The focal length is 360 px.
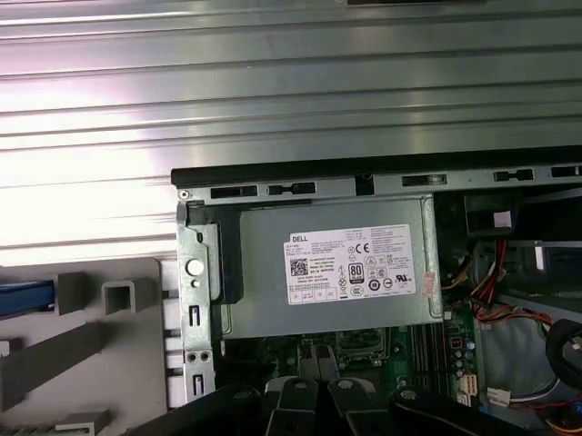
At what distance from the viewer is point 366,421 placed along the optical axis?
90 mm

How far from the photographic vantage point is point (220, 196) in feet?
0.676

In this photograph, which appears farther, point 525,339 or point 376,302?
point 525,339

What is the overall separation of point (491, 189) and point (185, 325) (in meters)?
0.195

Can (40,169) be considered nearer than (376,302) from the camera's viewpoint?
No

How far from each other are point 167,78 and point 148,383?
0.314m

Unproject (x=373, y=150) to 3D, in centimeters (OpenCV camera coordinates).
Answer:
(8.6, -7.6, 37.8)

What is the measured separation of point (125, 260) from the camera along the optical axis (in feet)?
1.188

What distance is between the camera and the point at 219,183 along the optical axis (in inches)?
8.11

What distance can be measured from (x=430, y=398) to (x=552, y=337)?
0.915 feet

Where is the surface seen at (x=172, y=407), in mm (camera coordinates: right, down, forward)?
(-120, 186, 360)

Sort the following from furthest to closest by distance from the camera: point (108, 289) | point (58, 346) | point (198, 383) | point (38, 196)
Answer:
point (38, 196)
point (108, 289)
point (58, 346)
point (198, 383)

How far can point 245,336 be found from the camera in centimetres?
21.2

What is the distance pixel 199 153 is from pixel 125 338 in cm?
20.2

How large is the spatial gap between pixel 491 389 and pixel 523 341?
6.1cm

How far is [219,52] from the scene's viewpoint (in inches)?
14.97

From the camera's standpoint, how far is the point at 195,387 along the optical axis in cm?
19.5

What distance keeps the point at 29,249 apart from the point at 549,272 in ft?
1.754

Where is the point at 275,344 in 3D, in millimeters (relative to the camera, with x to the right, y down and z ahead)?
(-15, 119, 349)

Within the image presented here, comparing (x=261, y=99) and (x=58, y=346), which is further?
(x=261, y=99)

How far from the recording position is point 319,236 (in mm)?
216

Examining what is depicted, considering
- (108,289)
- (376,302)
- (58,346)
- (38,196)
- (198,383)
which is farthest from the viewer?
(38,196)

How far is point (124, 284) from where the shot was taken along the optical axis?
1.057ft
